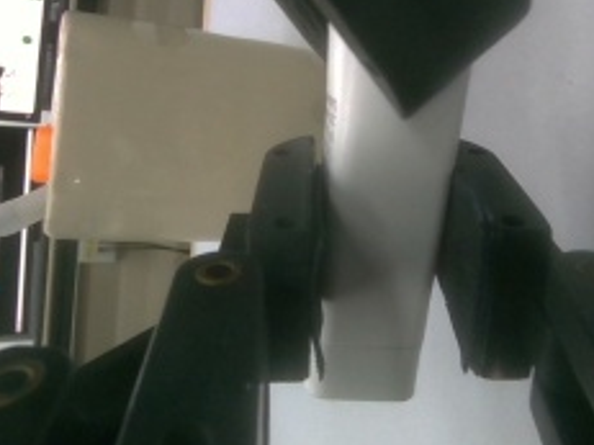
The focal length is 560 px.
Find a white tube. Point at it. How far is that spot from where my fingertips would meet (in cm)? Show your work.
Where the fingertips would meet: pixel (367, 186), depth ~ 11.4 cm
White tube: pixel (389, 160), depth ~ 8.5 cm
Ahead = object depth - fingertip depth = 8.5 - 11.4 = -2.9 cm
Right of the fingertips ~ 0.1 cm
Down from the fingertips ~ -0.6 cm
Straight-line distance = sqrt(ahead**2 + right**2 + down**2) = sqrt((-2.9)**2 + 0.1**2 + (-0.6)**2) = 3.0 cm
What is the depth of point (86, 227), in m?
0.19
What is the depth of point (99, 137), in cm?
18.6
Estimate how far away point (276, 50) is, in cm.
22.1
